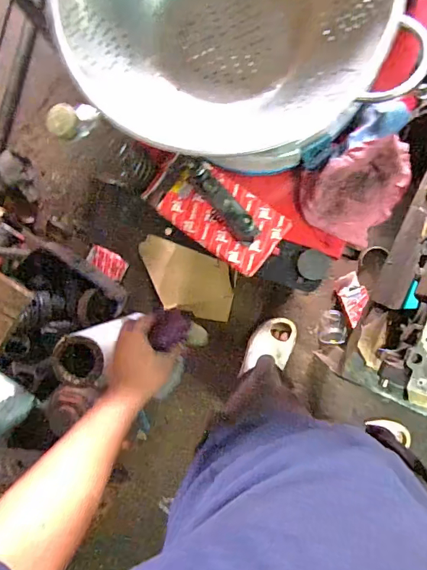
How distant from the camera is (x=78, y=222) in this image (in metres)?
1.423

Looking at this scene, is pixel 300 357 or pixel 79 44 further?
pixel 300 357

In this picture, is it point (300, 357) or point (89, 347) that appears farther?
point (300, 357)

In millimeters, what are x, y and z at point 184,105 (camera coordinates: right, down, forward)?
(-34, -211, 506)

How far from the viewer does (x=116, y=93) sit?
0.466 m

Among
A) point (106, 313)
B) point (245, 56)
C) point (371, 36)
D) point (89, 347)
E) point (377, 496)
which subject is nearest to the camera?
point (377, 496)

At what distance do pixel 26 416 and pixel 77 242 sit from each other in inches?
21.88

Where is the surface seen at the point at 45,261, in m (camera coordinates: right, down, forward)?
(-0.454, -0.064, 1.162)

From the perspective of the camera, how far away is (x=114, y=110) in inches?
17.36

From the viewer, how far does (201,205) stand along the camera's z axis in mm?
576

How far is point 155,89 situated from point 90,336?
20.49 inches

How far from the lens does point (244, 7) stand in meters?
0.537

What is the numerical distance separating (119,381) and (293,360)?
2.712ft

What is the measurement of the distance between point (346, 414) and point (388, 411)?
131 mm

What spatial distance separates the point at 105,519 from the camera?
1.180 metres

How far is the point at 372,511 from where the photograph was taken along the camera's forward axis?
364 millimetres

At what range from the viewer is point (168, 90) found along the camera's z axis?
1.699 ft

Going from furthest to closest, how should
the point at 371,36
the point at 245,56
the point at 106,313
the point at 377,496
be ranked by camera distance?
the point at 106,313
the point at 245,56
the point at 371,36
the point at 377,496

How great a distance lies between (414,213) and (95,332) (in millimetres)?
725

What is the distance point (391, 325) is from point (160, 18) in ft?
2.569

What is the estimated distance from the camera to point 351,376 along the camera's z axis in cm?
98.3

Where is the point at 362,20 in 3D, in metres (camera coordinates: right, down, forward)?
(0.161, -0.285, 0.466)

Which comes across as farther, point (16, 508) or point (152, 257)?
point (152, 257)
